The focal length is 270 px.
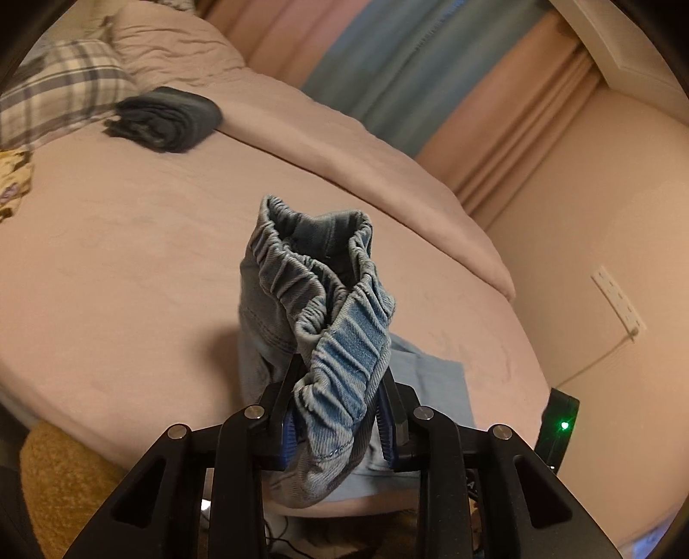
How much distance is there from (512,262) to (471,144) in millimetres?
756

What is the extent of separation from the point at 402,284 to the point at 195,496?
1.618 ft

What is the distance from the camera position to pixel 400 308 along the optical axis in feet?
1.465

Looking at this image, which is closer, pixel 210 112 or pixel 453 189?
pixel 210 112

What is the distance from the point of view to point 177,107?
34.2cm

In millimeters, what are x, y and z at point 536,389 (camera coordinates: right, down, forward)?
(566, 288, 582)

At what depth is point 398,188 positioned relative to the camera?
73.4 cm

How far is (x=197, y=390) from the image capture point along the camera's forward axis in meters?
0.187

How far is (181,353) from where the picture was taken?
0.651 feet

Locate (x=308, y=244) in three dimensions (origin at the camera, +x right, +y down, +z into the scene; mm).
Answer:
(-16, -22, 122)

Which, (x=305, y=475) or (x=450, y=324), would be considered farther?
(x=450, y=324)

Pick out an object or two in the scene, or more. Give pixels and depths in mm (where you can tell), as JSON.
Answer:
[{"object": "bed", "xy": [129, 258], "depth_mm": 218}, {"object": "pants", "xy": [318, 301], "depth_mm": 99}, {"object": "plaid pillow", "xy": [60, 86]}]

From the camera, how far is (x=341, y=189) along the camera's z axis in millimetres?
689

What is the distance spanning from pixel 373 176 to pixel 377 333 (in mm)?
694

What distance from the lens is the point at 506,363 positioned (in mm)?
558

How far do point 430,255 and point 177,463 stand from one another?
755mm

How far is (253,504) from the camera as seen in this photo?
0.138 feet

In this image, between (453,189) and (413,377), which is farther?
(453,189)
